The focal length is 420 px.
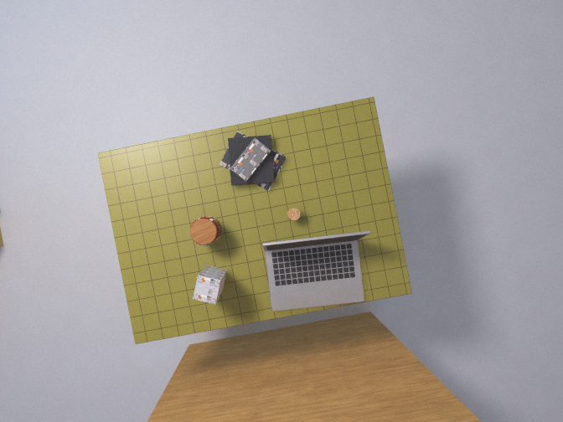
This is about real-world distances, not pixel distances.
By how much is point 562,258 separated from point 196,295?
1970 mm

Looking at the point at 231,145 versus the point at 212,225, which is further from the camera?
the point at 231,145

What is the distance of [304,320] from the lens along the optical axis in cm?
218.6

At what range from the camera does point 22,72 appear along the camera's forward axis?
83.12 inches

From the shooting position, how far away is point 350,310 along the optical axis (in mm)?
2195

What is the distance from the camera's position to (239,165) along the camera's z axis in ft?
4.355

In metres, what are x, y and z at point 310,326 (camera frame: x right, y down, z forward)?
(0.144, 0.584, 2.126)

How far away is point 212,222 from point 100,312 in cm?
126.5

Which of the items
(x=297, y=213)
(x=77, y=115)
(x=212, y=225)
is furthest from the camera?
(x=77, y=115)

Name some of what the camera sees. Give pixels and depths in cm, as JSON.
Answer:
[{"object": "laptop", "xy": [314, 271], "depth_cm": 138.3}, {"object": "jar", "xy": [205, 230], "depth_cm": 125.7}, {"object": "box", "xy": [250, 159], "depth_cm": 132.9}]

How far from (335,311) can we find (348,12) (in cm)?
155.1

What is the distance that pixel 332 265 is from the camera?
1385 mm

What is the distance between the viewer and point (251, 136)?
4.432 ft

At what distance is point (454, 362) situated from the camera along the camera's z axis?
7.280 feet

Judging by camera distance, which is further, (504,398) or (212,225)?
(504,398)

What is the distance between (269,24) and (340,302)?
4.950 ft

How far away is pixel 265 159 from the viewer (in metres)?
1.353

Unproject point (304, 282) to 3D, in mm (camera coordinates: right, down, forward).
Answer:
(75, 236, 1382)
